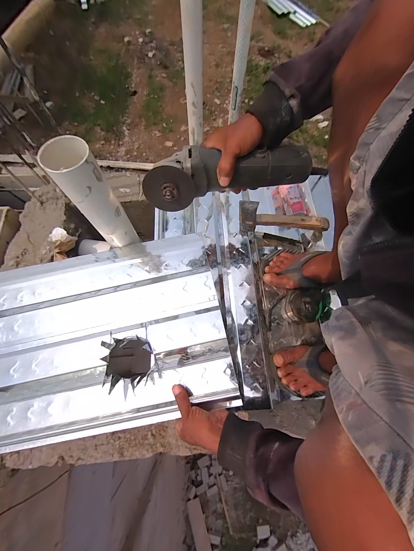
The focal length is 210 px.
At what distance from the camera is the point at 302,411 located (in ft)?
1.462

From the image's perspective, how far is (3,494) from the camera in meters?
0.399

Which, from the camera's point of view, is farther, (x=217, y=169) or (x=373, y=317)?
(x=217, y=169)

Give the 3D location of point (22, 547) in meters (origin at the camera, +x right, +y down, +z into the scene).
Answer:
(-0.384, 0.569, 0.428)

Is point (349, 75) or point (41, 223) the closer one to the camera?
point (349, 75)

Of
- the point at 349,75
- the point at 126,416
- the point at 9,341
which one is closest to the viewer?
the point at 349,75

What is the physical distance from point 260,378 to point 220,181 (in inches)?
15.38

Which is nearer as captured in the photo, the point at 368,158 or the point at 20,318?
the point at 368,158

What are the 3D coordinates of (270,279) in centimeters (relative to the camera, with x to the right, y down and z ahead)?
(16.1, 0.9, 52.0)

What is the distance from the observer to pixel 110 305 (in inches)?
16.82

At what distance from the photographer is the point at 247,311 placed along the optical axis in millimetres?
474

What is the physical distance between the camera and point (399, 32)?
0.156 metres

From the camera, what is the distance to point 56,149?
340mm

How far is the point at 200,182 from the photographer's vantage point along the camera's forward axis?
1.116 feet

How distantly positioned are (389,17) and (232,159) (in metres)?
0.184

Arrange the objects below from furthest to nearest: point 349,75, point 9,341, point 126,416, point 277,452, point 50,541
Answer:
1. point 50,541
2. point 9,341
3. point 126,416
4. point 277,452
5. point 349,75

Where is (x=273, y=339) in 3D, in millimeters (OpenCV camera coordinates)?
(161, 155, 495)

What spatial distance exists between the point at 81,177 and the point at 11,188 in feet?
1.742

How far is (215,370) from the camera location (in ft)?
1.313

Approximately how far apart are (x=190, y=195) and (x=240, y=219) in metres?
0.228

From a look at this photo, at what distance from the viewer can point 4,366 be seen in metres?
0.402

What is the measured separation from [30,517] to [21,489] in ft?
0.287

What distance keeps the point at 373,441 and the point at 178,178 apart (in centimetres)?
34.7
